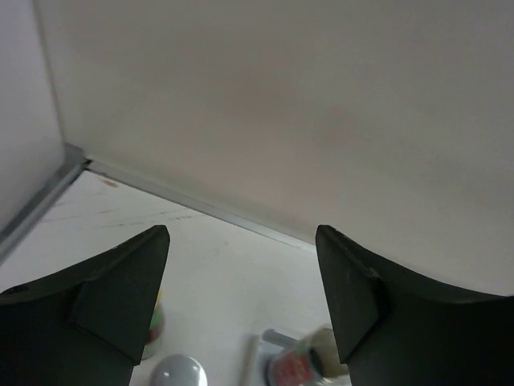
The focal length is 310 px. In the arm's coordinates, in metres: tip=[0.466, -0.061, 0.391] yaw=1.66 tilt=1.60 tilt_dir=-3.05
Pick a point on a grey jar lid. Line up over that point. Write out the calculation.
Grey jar lid: at (178, 372)
Spot straight below the gripper: (179, 356)
Gap right in the picture ≈ 0.001 m
Gap up in the picture ≈ -0.014 m
Picture right, in the arm's axes = (cos(yaw), sin(yaw)) = (cos(1.66), sin(1.66)) = (-0.089, 0.996)
Picture up, in the arm's axes = (-sin(yaw), cos(yaw)) = (-0.996, -0.089)
Move = gap right × picture right + gap up × picture up = 0.001 × (-0.089, 0.996) + (-0.014) × (-0.996, -0.089) = (0.014, 0.002) m
Goal = tip + move = (0.466, -0.061) + (0.014, 0.002) = (0.480, -0.059) m
Length of the move = √(0.014² + 0.002²) = 0.014 m
Lined up already (within 0.02 m)? 0.014 < 0.02, so yes
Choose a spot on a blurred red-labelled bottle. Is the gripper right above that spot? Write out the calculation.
Blurred red-labelled bottle: at (309, 363)
Spot straight below the gripper: (179, 356)
Gap right in the picture ≈ 0.139 m
Gap up in the picture ≈ 0.001 m
Picture right, in the arm's axes = (cos(yaw), sin(yaw)) = (cos(1.66), sin(1.66)) = (-0.089, 0.996)
Picture up, in the arm's axes = (-sin(yaw), cos(yaw)) = (-0.996, -0.089)
Move = gap right × picture right + gap up × picture up = 0.139 × (-0.089, 0.996) + 0.001 × (-0.996, -0.089) = (-0.013, 0.138) m
Goal = tip + move = (0.466, -0.061) + (-0.013, 0.138) = (0.453, 0.077) m
Length of the move = √((-0.013)² + 0.138²) = 0.139 m
Lined up (within 0.02 m)? 0.139 ≥ 0.02, so no
